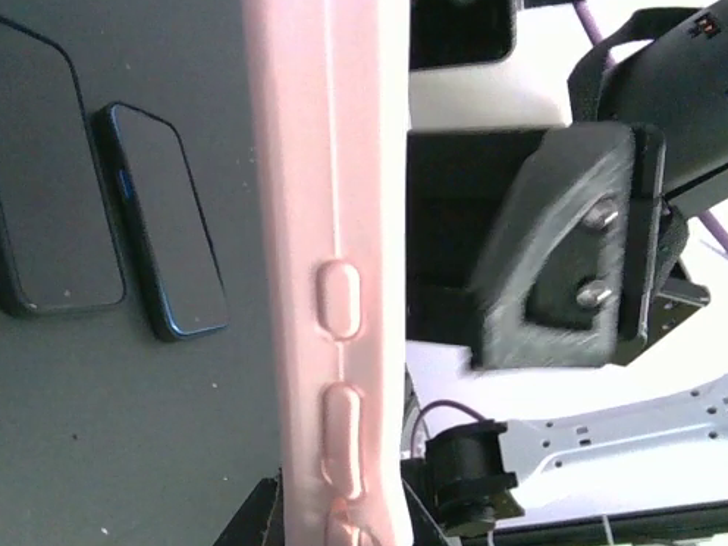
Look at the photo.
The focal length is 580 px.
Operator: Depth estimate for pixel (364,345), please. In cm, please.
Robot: The scene depth at pixel (364,345) is 5.9 cm.
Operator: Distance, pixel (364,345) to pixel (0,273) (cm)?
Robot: Measured in 3D, the distance from pixel (364,345) to pixel (0,273) is 23.9 cm.
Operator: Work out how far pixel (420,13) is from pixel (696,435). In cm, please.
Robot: The distance of pixel (420,13) from pixel (696,435) is about 39.3 cm.
